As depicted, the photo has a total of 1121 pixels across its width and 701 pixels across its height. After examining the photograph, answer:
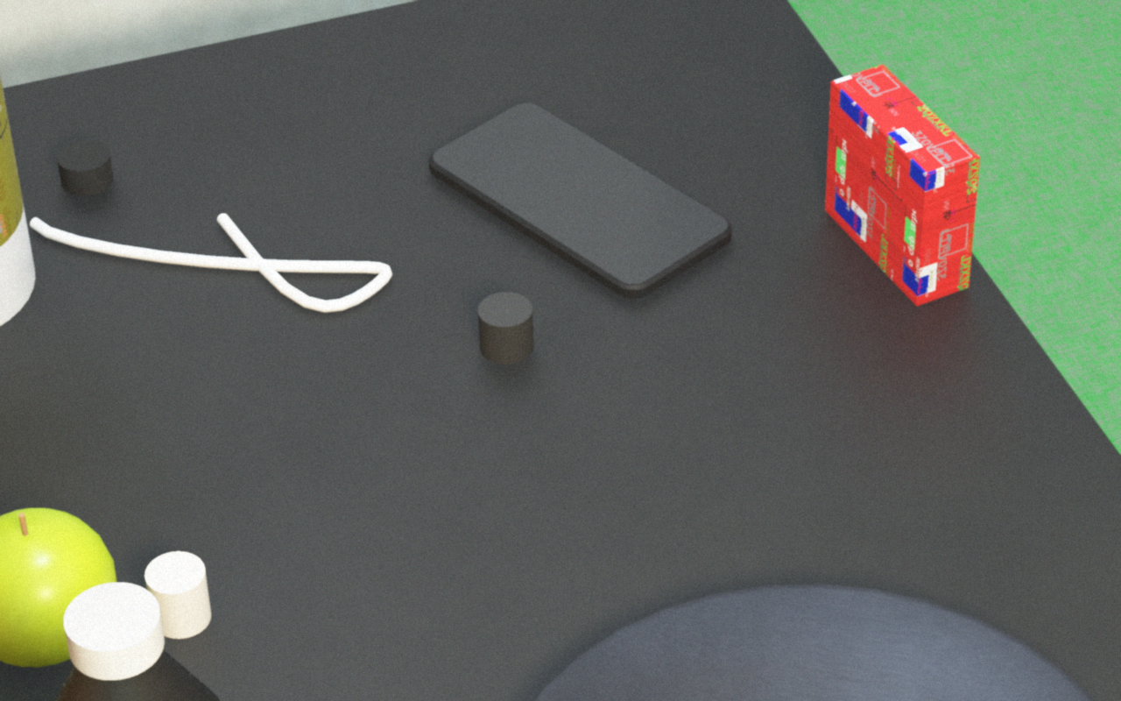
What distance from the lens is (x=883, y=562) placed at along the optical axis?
1208 millimetres

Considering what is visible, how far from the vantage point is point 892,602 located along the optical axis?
3.800ft

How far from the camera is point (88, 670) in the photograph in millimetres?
924

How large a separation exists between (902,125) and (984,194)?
154.3cm

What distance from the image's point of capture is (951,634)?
1148 mm

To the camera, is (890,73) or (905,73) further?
(905,73)

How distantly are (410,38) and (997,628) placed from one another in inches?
19.97

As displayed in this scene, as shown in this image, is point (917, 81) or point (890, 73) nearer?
point (890, 73)

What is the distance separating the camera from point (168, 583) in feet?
3.845

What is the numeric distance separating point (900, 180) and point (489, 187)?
203 mm

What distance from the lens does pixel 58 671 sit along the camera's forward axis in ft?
3.845

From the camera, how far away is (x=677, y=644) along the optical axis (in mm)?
1150

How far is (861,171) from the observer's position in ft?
4.388

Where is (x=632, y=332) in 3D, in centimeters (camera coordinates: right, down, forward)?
(3.2, -0.8, 132.2)

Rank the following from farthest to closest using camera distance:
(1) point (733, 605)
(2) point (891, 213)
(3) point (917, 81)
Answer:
(3) point (917, 81), (2) point (891, 213), (1) point (733, 605)

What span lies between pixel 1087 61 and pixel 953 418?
70.25 inches

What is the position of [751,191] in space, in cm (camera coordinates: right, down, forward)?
(9.0, -7.5, 139.8)
